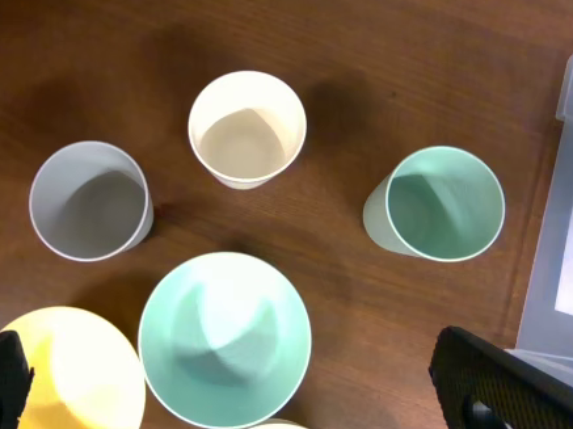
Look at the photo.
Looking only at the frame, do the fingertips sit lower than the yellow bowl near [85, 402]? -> no
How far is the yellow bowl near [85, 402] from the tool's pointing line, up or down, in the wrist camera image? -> down 8.4 inches
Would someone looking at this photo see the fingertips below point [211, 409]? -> no
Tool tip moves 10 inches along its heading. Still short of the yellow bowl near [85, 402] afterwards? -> no
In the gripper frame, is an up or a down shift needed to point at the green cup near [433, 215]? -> down
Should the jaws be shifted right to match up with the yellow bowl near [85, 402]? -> no
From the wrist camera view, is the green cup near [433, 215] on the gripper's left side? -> no
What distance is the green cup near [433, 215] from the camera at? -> ~13.7 inches
